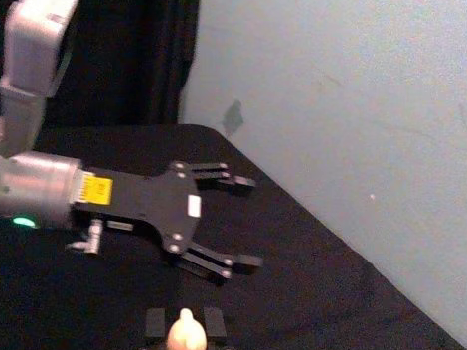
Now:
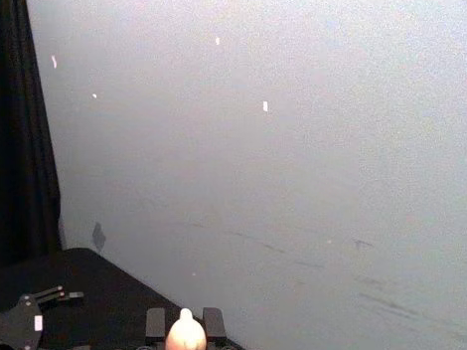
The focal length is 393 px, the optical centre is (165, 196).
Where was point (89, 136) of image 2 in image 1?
out of view
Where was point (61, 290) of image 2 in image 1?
[224, 169]
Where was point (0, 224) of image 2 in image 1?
[120, 76]
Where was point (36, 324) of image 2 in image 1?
[190, 207]
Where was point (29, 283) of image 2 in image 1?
[145, 151]
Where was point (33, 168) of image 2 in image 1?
[171, 17]
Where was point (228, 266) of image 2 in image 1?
[445, 202]
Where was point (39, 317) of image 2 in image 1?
[195, 198]
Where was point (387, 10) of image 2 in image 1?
out of view
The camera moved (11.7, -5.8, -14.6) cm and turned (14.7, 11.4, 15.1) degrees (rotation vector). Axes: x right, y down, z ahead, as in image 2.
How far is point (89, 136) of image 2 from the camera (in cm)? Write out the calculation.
Same point in image 1: out of view, so can't triangulate
Estimated depth: about 85.2 cm
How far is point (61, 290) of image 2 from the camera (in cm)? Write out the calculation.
Same point in image 1: (224, 169)
Lens distortion: small
With the camera's turn undone = (224, 169) rotated by (-14.7, -11.4, -15.1) degrees = (150, 265)
Shift in x = 150 - 61 = 89 px
Pixels from centre = 150 - 165 = -15 px
Depth = (focal length * move right - pixels from centre * move ahead) / shift = (393 * 11.7 - (-15) * (-14.6)) / 89 = (4598.1 - 219) / 89 = 4379.1 / 89 = 49.2 cm
